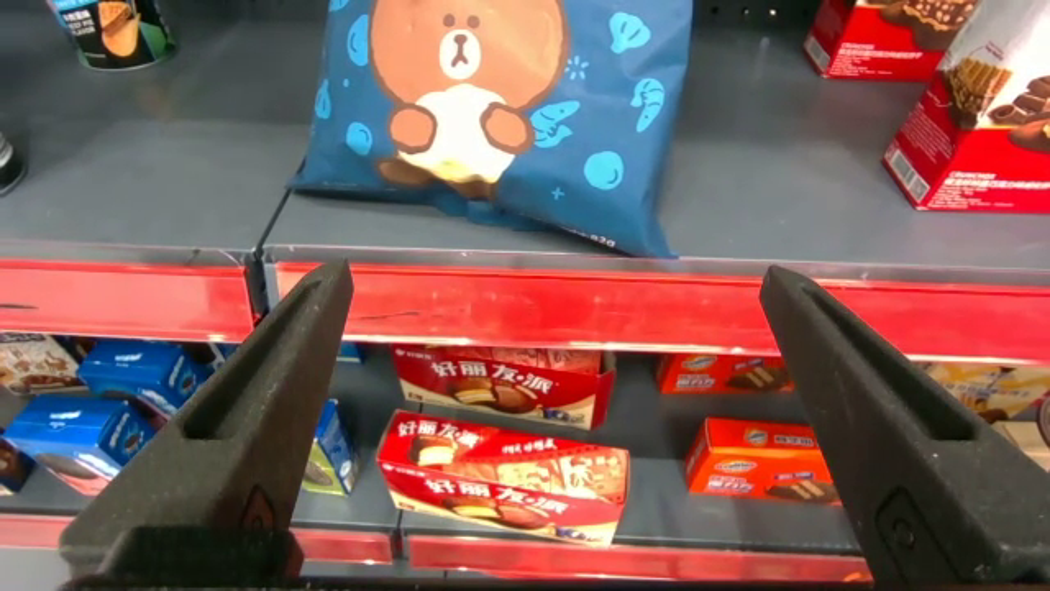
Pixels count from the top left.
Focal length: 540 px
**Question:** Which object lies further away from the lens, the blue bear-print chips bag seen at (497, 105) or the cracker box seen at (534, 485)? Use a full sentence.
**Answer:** Of the blue bear-print chips bag seen at (497, 105) and the cracker box seen at (534, 485), the one farther from the camera is the cracker box.

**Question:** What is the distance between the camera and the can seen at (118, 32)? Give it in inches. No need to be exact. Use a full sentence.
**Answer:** Relative to the camera, the can seen at (118, 32) sits at a depth of 14 in.

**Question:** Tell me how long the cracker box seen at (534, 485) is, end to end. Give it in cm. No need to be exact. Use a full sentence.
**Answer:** Physically, the cracker box seen at (534, 485) is about 23 cm in length.

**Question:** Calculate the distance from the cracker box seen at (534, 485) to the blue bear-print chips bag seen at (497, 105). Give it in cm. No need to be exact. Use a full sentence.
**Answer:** Measured in 3D, the distance from the cracker box seen at (534, 485) to the blue bear-print chips bag seen at (497, 105) is 36 cm.

